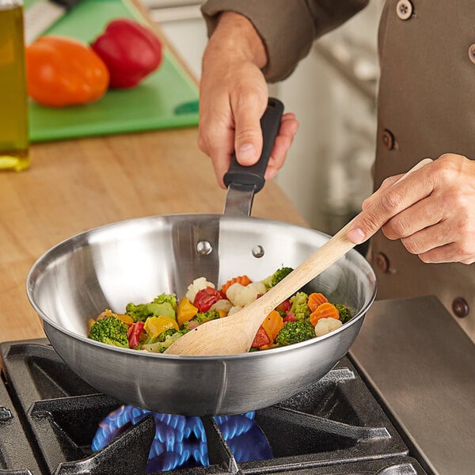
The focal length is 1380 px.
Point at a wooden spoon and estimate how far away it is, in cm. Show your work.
Pixel: (257, 310)
Edges: (167, 353), (431, 161)
Size in the image = √((431 − 167)² + (353 − 161)²) = 326 px
Actual size ≈ 23.2 cm
Depth = focal length × actual size / size in the image = 1380 × 23.2 / 326 = 98.2 cm
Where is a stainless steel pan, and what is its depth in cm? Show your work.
Pixel: (174, 269)
Edges: (29, 298), (362, 317)
Size in the image = √((362 − 29)² + (317 − 298)²) = 334 px
Actual size ≈ 25.2 cm
Depth = focal length × actual size / size in the image = 1380 × 25.2 / 334 = 104.1 cm
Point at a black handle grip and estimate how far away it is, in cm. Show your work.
Pixel: (267, 149)
Edges: (241, 184), (281, 102)
Size in the image = √((281 − 241)² + (184 − 102)²) = 91 px
Actual size ≈ 7.5 cm
Depth = focal length × actual size / size in the image = 1380 × 7.5 / 91 = 113.7 cm
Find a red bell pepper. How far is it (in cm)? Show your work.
Pixel: (128, 51)
Edges: (114, 20), (140, 81)
Size in the image = √((140 − 114)² + (81 − 20)²) = 66 px
Actual size ≈ 7.6 cm
Depth = focal length × actual size / size in the image = 1380 × 7.6 / 66 = 158.9 cm
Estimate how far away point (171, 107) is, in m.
1.568
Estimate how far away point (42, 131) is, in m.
1.499
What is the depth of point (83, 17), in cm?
180.7
